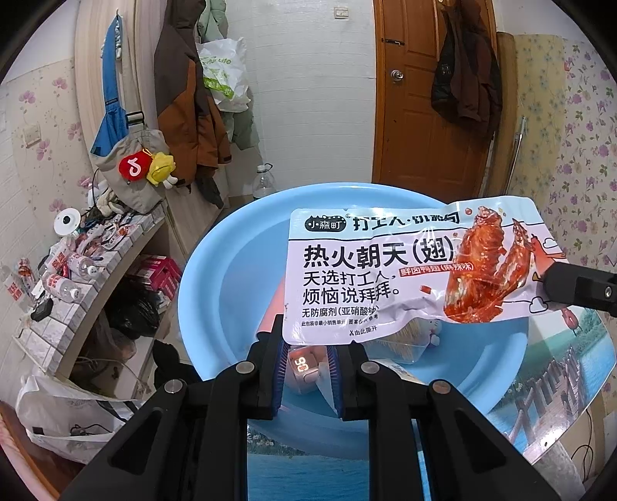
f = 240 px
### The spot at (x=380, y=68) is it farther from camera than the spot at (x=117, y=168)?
yes

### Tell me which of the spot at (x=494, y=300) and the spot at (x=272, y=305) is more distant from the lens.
the spot at (x=272, y=305)

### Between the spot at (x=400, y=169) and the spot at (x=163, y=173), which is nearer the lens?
the spot at (x=163, y=173)

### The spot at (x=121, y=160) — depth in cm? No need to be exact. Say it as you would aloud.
fifty-eight centimetres

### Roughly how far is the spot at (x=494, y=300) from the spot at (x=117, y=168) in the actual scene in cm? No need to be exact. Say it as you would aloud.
ninety-seven centimetres

